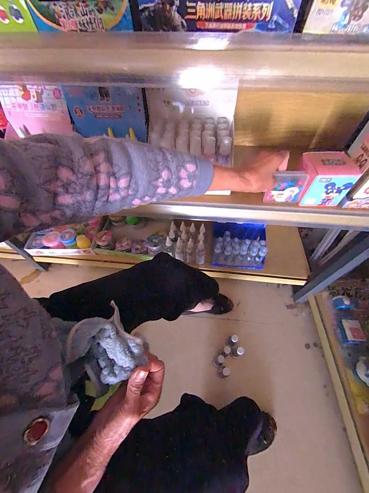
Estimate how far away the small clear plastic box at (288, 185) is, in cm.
46.2
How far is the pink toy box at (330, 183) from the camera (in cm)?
45.6
